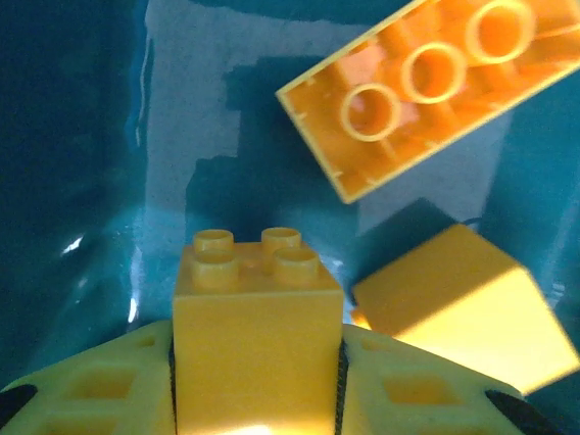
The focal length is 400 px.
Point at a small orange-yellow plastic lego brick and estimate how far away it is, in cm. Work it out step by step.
Pixel: (490, 37)
Opposite edges: (408, 5), (480, 125)
Span in pixels = √((480 - 408)² + (125 - 5)²) = 140 px
Physical span ≈ 3.1 cm
Depth = focal length · physical span / span in pixels = 400 · 3.1 / 140 = 8.9 cm
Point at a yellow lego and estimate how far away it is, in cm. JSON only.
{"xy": [455, 299], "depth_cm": 9.4}
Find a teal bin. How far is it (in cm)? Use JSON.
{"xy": [108, 123], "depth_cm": 11.4}
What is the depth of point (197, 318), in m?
0.071
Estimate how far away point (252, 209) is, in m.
0.122
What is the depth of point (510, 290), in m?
0.091
